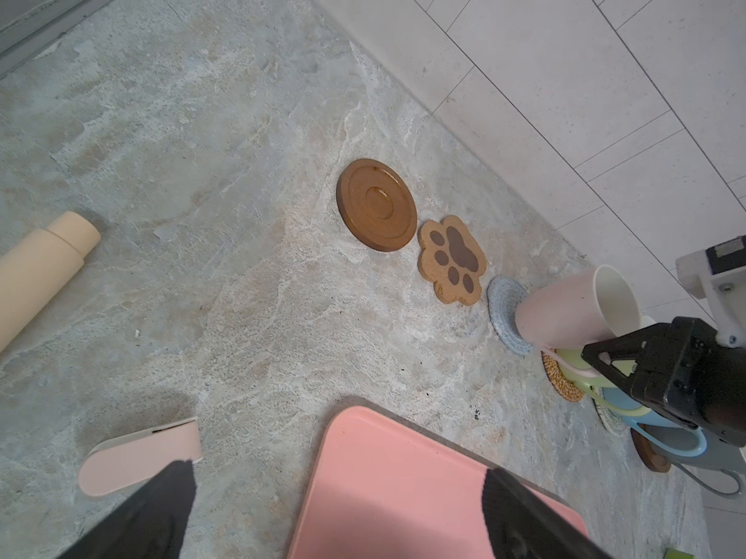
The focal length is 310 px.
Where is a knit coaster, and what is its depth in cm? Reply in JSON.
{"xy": [504, 309], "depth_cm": 43.9}
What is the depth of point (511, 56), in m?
0.435
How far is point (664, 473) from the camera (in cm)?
53.8
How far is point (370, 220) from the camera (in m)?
0.358
